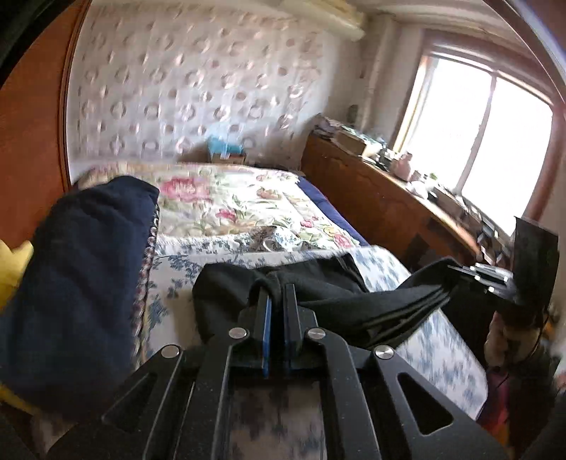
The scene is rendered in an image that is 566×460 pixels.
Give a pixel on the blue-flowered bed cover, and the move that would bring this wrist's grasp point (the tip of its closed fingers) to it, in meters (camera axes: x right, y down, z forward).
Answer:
[442, 354], offset (0.286, 0.166, 0.130)

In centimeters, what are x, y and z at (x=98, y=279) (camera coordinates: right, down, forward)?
(-14.9, 3.4, 13.5)

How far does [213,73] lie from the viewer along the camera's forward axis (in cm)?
134.1

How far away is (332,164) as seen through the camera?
1.82 meters

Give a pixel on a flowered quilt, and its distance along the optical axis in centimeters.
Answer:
[230, 209], 94.6 centimeters

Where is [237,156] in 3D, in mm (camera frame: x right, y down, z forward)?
(-331, -683, 1721)

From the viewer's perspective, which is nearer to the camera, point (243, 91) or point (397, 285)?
point (397, 285)

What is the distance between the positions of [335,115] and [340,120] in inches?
3.34

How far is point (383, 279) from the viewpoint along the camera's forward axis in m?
0.39

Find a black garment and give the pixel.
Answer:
(371, 304)

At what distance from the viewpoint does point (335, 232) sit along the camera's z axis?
1011mm

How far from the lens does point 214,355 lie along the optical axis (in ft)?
0.21

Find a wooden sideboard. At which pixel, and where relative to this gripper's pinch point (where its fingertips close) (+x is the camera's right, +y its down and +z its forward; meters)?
(382, 201), offset (0.748, -0.297, 1.294)

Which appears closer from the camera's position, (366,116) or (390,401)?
(390,401)

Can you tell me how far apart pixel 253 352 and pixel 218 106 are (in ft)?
6.38

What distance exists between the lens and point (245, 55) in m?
1.33

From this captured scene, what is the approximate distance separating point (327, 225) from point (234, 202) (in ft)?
1.50

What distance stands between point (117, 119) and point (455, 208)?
2662mm

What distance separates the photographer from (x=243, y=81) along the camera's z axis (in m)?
1.49

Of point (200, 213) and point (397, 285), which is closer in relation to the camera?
point (397, 285)

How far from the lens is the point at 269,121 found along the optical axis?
1.80m
